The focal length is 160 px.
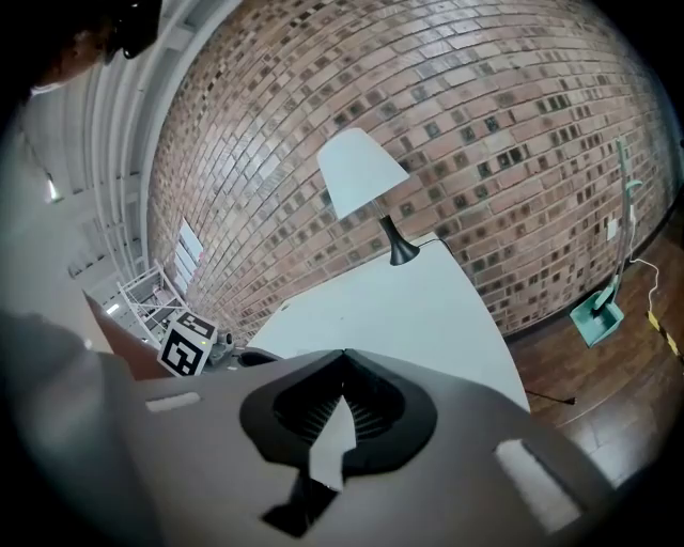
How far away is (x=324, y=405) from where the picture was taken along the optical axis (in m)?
0.084

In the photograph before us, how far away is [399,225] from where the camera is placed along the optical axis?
52.8cm

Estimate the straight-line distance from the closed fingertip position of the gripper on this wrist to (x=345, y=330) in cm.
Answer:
24.0

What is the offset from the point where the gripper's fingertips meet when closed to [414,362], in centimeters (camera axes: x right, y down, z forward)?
(9.8, 6.5, 7.8)

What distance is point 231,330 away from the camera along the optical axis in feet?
4.686

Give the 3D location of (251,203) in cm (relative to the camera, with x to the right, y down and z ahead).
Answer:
(-42.1, -31.4, 64.5)

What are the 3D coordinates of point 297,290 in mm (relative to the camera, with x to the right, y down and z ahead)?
(-241, 94, 818)

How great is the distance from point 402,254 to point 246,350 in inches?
16.84

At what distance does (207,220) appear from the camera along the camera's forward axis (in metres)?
0.782

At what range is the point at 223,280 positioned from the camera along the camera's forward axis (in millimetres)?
1013

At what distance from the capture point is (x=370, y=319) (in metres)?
0.317

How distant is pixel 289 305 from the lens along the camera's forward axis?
0.761 m

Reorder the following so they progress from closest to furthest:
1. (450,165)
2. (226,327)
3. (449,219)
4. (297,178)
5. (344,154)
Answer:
(344,154), (450,165), (449,219), (297,178), (226,327)

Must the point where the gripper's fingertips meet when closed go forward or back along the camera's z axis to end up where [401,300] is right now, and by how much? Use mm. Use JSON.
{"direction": "forward", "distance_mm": 203}

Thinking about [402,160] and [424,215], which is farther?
[424,215]

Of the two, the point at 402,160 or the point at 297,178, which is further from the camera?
the point at 297,178

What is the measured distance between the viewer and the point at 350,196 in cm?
34.6

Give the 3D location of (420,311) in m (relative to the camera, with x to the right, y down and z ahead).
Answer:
(0.130, 0.067, 0.255)

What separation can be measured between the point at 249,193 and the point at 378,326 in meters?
0.749

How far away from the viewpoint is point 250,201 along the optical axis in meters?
0.641

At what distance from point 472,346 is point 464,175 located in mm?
504

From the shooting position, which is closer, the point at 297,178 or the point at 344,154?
the point at 344,154

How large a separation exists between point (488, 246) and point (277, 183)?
32.74 inches

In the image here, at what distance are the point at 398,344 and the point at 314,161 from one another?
0.595 metres

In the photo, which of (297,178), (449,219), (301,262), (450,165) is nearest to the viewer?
(450,165)

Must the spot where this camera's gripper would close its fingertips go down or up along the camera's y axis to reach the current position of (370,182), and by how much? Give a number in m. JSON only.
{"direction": "up", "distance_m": 0.242}

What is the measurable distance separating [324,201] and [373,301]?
0.406 metres
